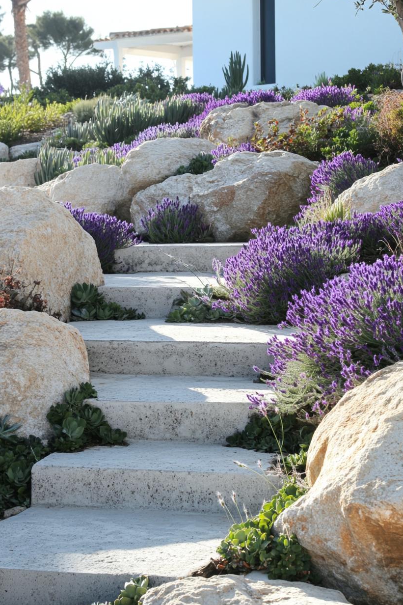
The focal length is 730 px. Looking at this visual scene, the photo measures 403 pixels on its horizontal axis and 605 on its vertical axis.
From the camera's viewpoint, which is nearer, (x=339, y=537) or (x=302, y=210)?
(x=339, y=537)

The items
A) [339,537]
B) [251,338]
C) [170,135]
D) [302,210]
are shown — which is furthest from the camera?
[170,135]

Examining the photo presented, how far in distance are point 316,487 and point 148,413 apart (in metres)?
1.47

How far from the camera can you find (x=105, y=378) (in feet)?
15.0

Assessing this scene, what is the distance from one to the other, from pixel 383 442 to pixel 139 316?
10.5ft

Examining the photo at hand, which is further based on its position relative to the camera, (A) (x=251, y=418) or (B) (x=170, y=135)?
(B) (x=170, y=135)

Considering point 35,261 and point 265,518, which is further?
point 35,261

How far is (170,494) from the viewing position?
352 centimetres

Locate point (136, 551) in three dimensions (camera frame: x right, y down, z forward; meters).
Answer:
(-0.27, 1.04, 3.03)

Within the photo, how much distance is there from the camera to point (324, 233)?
5550mm

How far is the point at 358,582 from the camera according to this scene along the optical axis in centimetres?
260

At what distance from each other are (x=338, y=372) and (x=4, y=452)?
1.77 m

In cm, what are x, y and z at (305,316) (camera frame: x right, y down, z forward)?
(60, 8, 421)

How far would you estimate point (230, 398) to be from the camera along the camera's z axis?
3.99 meters

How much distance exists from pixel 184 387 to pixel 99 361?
0.72m

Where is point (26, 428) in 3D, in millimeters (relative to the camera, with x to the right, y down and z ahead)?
(-943, 682, 3923)

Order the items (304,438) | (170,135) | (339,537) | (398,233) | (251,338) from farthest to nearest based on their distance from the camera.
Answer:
(170,135)
(398,233)
(251,338)
(304,438)
(339,537)

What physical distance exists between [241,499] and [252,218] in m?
4.25

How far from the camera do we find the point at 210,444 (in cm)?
397

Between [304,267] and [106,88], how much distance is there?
17398 millimetres

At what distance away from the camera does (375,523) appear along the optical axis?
247 cm

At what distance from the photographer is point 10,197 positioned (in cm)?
547

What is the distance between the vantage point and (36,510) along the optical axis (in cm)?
359
